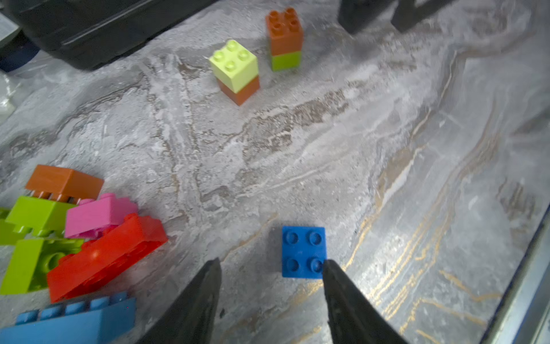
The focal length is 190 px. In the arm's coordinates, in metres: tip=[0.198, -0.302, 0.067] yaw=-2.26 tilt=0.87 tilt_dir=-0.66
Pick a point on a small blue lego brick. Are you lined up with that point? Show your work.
Small blue lego brick: pixel (304, 252)
Going straight down, the gripper lands at: (274, 263)
Gap right in the image ~ 0.021 m
Gap up in the image ~ 0.007 m
Image right, in the arm's axes = (cos(yaw), sin(yaw)) = (cos(-2.26), sin(-2.26)) = (-0.636, -0.772)
Image up, in the arm's axes = (-sin(yaw), cos(yaw)) = (0.772, -0.636)
Move = gap right * image right + gap up * image up = 0.021 * (-0.636, -0.772) + 0.007 * (0.772, -0.636) = (-0.008, -0.021) m
Target = tip + move = (0.198, -0.302) + (-0.008, -0.021) = (0.190, -0.323) m
Distance to move = sqrt((-0.008)**2 + (-0.021)**2) = 0.022 m
Lined up (within 0.02 m)? 0.022 >= 0.02, so no
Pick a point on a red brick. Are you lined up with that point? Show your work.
Red brick: pixel (103, 256)
Going straight down, the gripper lands at: (274, 263)
Gap right in the image ~ -0.113 m
Gap up in the image ~ 0.005 m
Image right, in the arm's axes = (cos(yaw), sin(yaw)) = (cos(-2.26), sin(-2.26)) = (-0.636, -0.772)
Image up, in the arm's axes = (-sin(yaw), cos(yaw)) = (0.772, -0.636)
Move = gap right * image right + gap up * image up = -0.113 * (-0.636, -0.772) + 0.005 * (0.772, -0.636) = (0.076, 0.084) m
Target = tip + move = (0.198, -0.302) + (0.076, 0.084) = (0.274, -0.218) m
Distance to move = sqrt(0.076**2 + 0.084**2) = 0.113 m
Lined up (within 0.02 m)? 0.113 >= 0.02, so no
